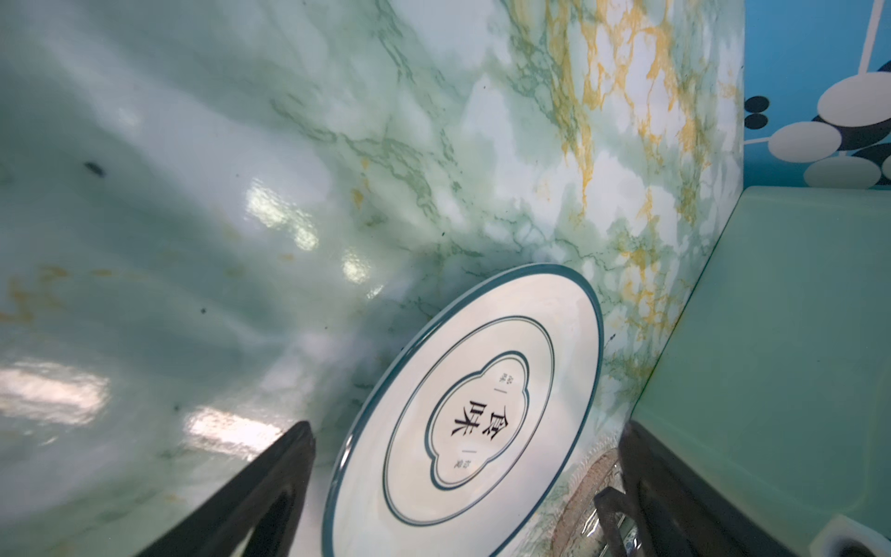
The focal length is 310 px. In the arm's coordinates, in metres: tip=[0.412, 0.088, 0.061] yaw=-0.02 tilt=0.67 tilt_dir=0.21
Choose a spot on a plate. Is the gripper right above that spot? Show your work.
Plate: pixel (462, 437)
Going straight down, the gripper lands at: (404, 374)
Error right in the picture ≈ 0.035 m
Error up in the picture ≈ -0.060 m
Picture right, in the arm's axes = (cos(yaw), sin(yaw)) = (cos(-0.02), sin(-0.02)) = (1.000, -0.020)
Picture up, in the arm's axes = (-sin(yaw), cos(yaw)) = (0.020, 1.000)
Move = error right · picture right + error up · picture up = 0.035 · (1.000, -0.020) + (-0.060) · (0.020, 1.000) = (0.034, -0.061) m
Target = tip + move = (0.412, 0.088) + (0.034, -0.061) = (0.446, 0.027) m
Length of the move = √(0.034² + (-0.061)²) = 0.070 m
Lined up (within 0.02 m)? 0.070 ≥ 0.02, so no
